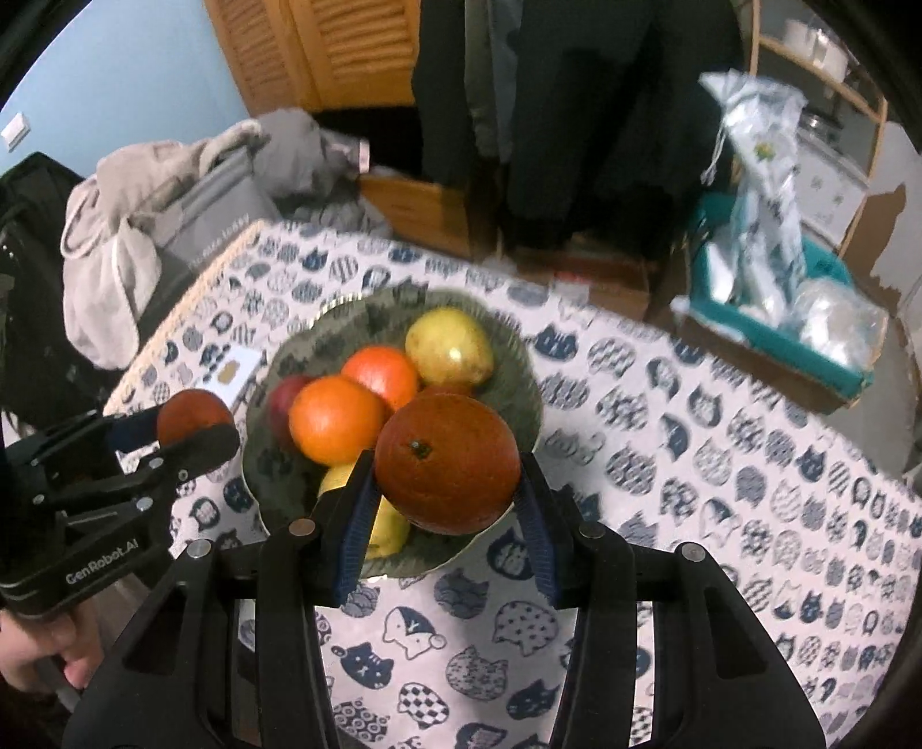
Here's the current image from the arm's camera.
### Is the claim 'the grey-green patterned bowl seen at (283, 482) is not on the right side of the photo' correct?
yes

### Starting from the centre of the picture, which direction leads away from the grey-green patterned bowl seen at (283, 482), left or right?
right

